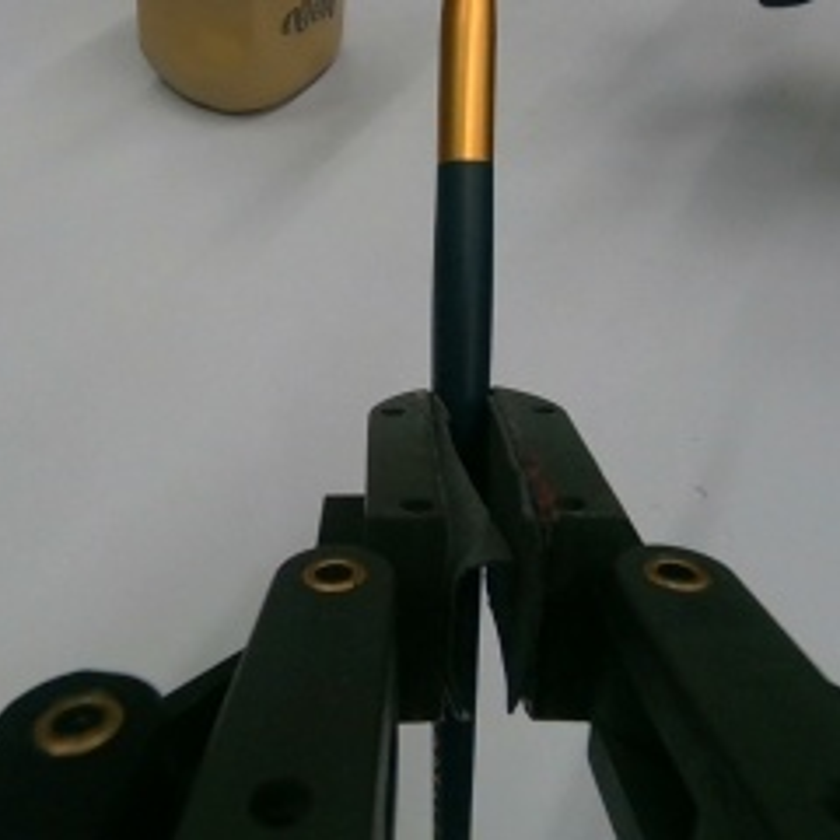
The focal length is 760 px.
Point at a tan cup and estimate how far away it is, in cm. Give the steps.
Location: (239, 54)
Edges: (148, 56), (334, 56)
Size in pixels = 334 − 148 = 186 px
Real size ≈ 7.4 cm
Distance from the camera = focal length × real size / size in pixels = 760 × 7.4 / 186 = 30.2 cm
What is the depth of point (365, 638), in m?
0.060
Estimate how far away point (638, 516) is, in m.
0.212
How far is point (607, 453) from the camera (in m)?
0.223
